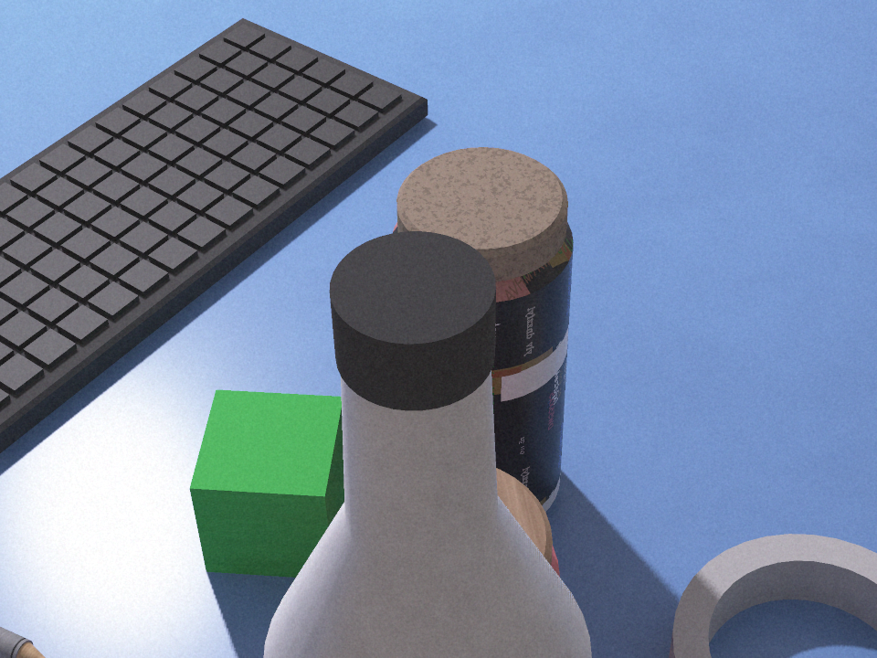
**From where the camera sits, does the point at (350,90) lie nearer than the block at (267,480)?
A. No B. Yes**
A. No

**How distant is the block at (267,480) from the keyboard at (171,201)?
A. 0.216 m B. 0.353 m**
A. 0.216 m

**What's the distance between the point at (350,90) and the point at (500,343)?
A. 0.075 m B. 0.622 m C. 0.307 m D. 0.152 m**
C. 0.307 m

